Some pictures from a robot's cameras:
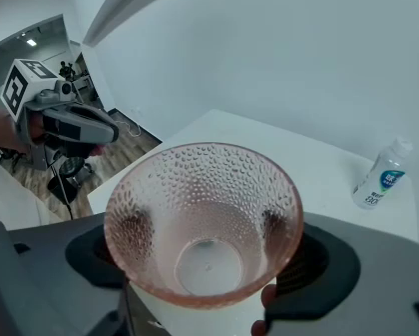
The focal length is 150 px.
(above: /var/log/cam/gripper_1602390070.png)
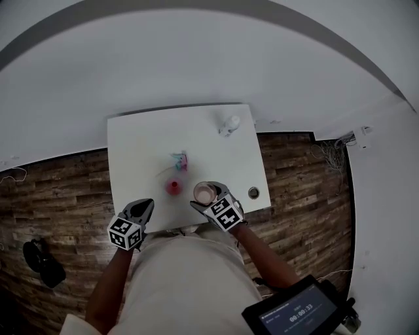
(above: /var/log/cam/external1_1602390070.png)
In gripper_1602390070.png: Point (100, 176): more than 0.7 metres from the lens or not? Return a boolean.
True

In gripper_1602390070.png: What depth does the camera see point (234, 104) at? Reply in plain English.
Depth: 0.6 metres.

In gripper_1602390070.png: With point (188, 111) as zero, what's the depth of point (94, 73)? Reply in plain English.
1.2 metres farther.

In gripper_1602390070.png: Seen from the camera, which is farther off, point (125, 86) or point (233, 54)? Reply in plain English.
Point (125, 86) is deeper.

